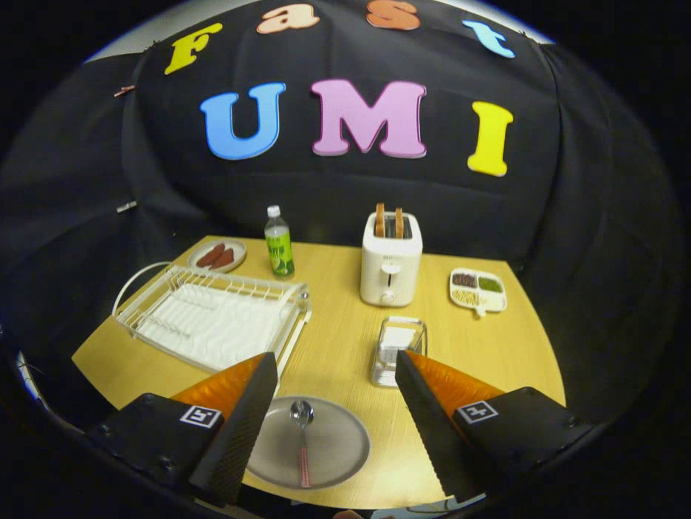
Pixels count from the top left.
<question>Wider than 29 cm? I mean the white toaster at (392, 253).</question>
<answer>no</answer>
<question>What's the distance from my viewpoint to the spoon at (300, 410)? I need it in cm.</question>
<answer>The spoon at (300, 410) has a depth from the camera of 29.4 cm.</answer>
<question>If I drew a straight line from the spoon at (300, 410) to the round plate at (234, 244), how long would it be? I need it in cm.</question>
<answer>The estimated distance from the round plate at (234, 244) to the spoon at (300, 410) is 64.0 cm.</answer>
